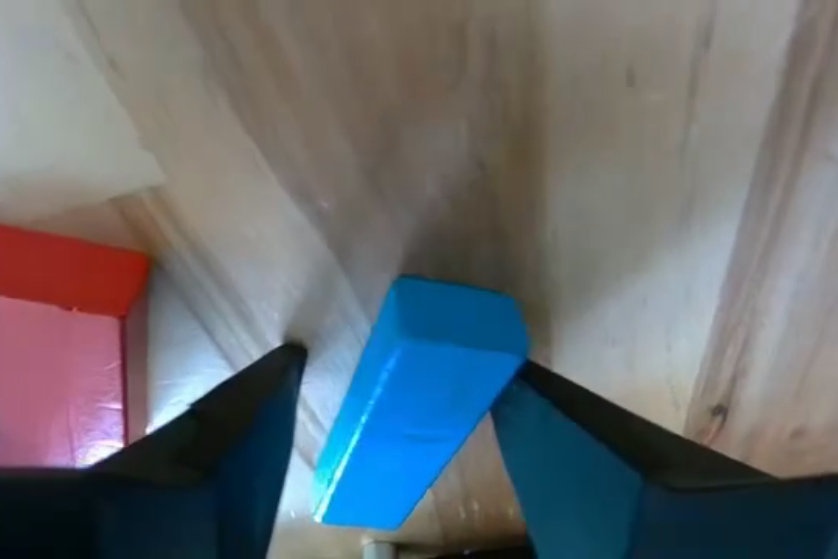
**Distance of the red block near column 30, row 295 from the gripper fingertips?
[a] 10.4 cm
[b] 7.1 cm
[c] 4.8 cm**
b

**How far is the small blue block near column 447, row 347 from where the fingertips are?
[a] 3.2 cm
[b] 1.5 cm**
a

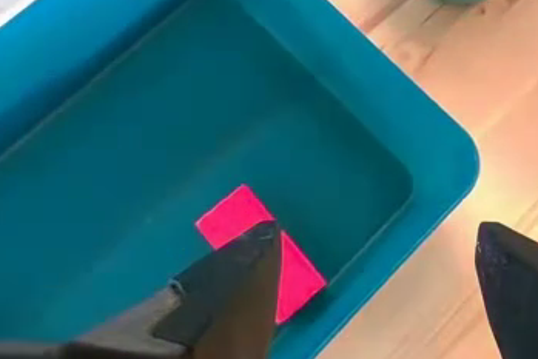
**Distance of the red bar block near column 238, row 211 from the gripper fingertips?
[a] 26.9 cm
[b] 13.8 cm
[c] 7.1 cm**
b

